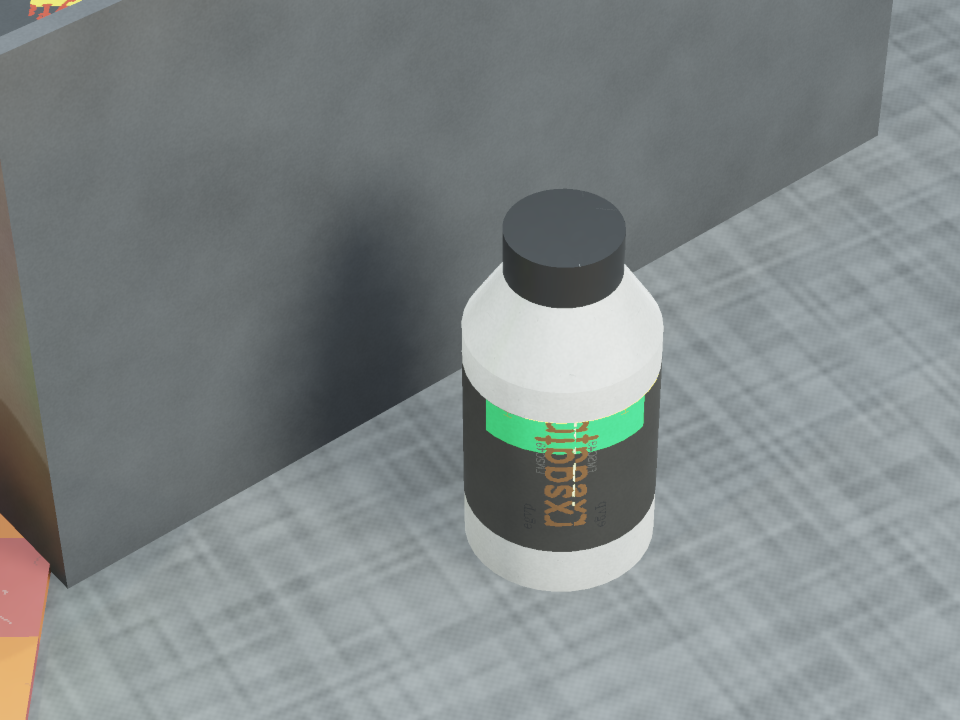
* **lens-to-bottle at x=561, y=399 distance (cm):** 67.6
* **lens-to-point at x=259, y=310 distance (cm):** 71.5
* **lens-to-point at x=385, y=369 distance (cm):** 76.3
